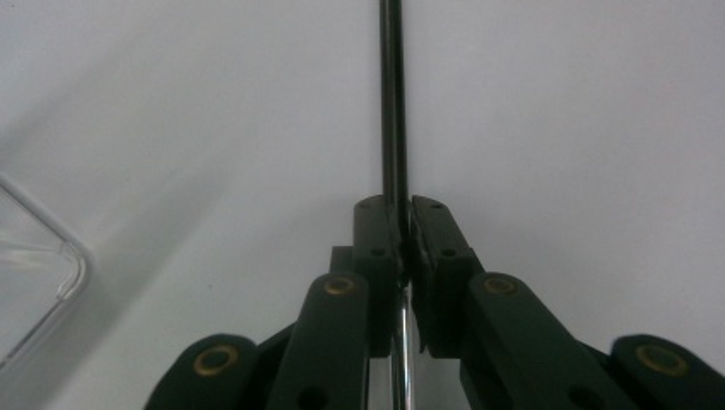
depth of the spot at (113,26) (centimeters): 12.3
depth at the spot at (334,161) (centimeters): 11.6
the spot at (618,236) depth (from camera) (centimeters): 11.4
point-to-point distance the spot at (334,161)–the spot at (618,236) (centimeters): 9.1
